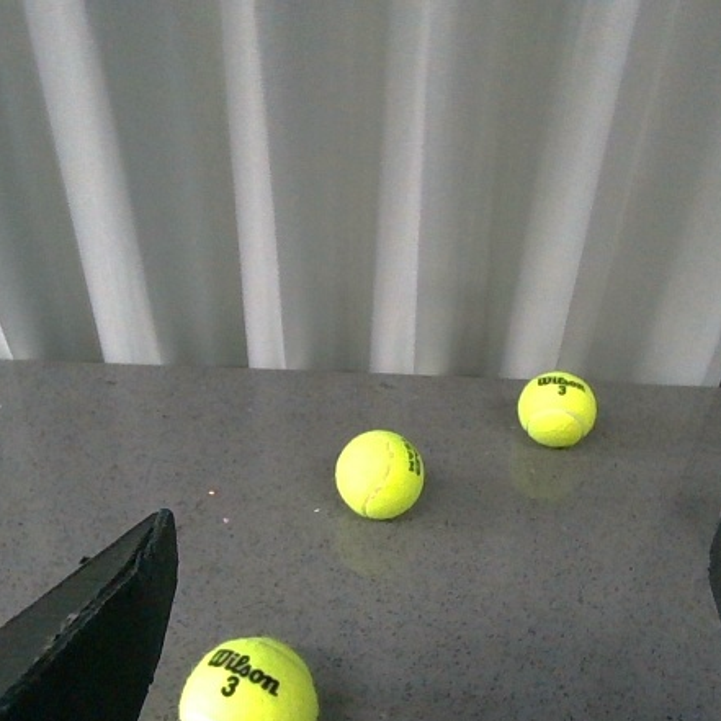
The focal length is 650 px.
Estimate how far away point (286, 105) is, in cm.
55.9
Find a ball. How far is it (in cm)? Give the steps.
Position in the image: (250, 698)
Edge pixels: (179, 711), (317, 711)
Size in pixels = 317 − 179 = 138 px
True size ≈ 6.8 cm
Depth = focal length × true size ÷ size in pixels = 650 × 6.8 ÷ 138 = 32.0 cm
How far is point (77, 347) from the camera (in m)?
0.724
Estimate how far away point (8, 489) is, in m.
0.514
